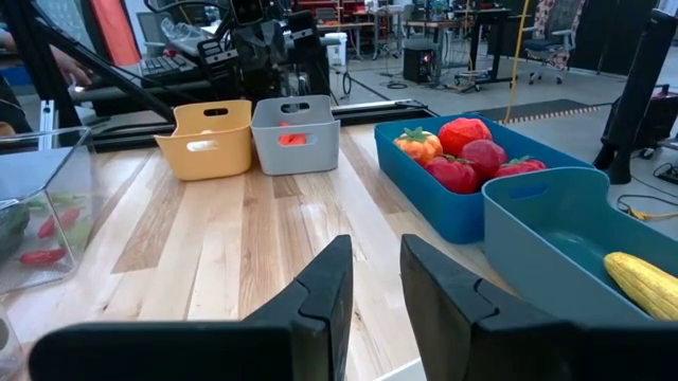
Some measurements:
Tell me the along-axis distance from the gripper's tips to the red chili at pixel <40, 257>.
The red chili at pixel <40, 257> is 19.8 centimeters ahead.
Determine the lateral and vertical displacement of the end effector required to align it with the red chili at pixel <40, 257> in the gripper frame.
To center the red chili at pixel <40, 257> on the tool axis, the gripper moves 31.4 centimeters left and 12.2 centimeters down.
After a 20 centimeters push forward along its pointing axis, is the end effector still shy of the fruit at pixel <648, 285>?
nope
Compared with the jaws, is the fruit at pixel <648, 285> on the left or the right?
The answer is right.
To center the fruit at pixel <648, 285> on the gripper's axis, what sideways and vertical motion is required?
Aligning the claw with the fruit at pixel <648, 285> in gripper coordinates takes 23.1 centimeters right and 10.7 centimeters down.
